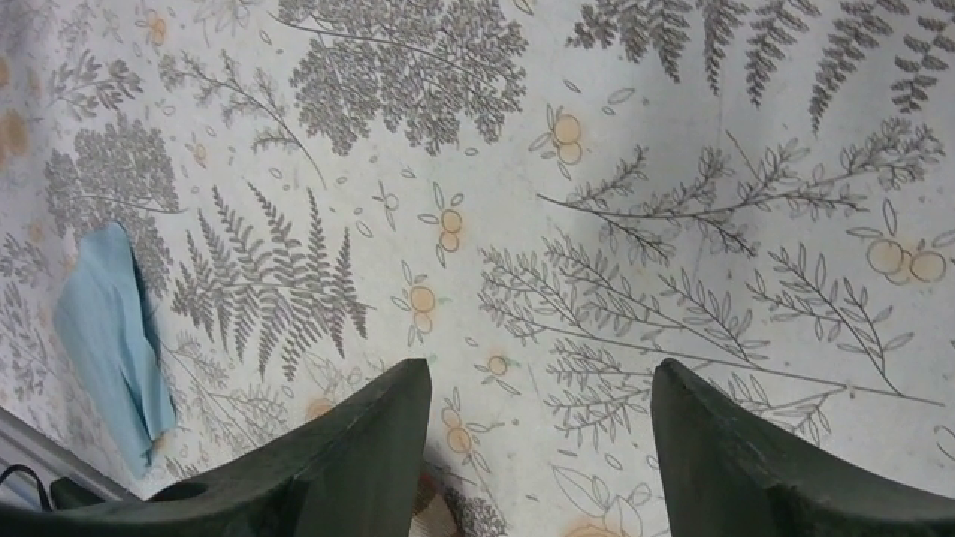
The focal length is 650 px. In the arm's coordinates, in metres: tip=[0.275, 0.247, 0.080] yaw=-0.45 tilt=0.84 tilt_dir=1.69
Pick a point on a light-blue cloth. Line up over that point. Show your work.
Light-blue cloth: pixel (100, 329)
Going straight down, the gripper lands at: (661, 306)
Gap right in the image ≈ -0.378 m
Gap up in the image ≈ -0.055 m
Image right, in the arm's axes = (cos(yaw), sin(yaw)) = (cos(-0.45), sin(-0.45)) = (0.900, -0.435)
Image up, in the arm's axes = (-sin(yaw), cos(yaw)) = (0.435, 0.900)
Move = gap right × image right + gap up × image up = -0.378 × (0.900, -0.435) + (-0.055) × (0.435, 0.900) = (-0.364, 0.115) m
Target = tip + move = (0.275, 0.247) + (-0.364, 0.115) = (-0.089, 0.362) m
Distance to move = √((-0.364)² + 0.115²) = 0.382 m
Lined up before the move (within 0.02 m)? 0.382 ≥ 0.02, so no
